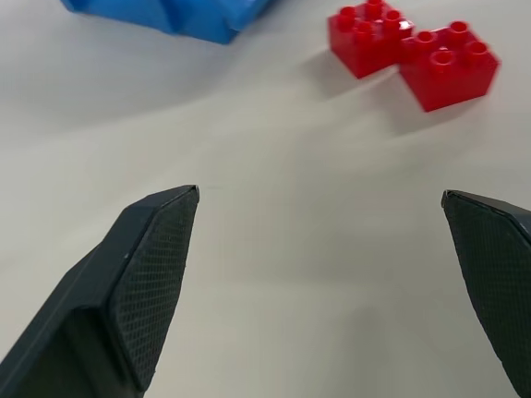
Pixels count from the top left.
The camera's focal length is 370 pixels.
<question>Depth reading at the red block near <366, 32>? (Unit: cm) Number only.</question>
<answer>18.0</answer>
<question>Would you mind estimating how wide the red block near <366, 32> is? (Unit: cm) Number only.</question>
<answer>4.2</answer>
